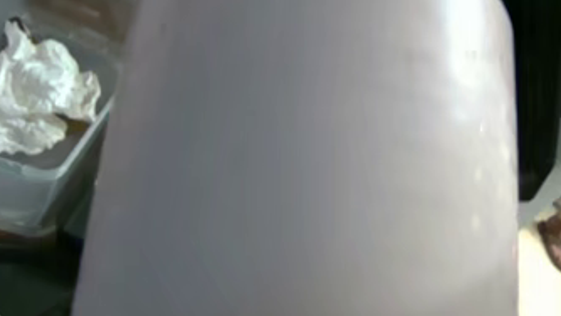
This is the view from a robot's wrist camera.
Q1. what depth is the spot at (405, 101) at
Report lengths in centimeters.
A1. about 6.6 cm

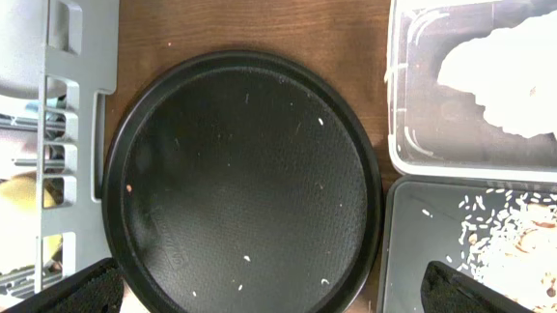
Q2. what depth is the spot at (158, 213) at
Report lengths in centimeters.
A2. about 41.8 cm

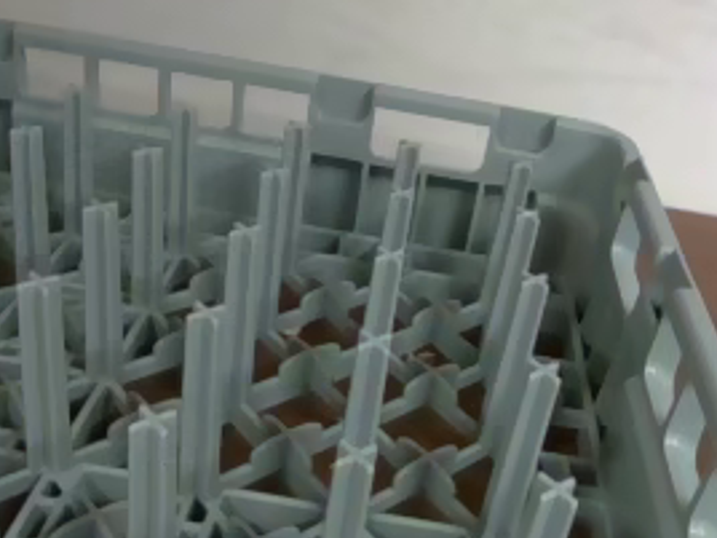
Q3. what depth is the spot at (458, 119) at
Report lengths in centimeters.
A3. about 45.2 cm

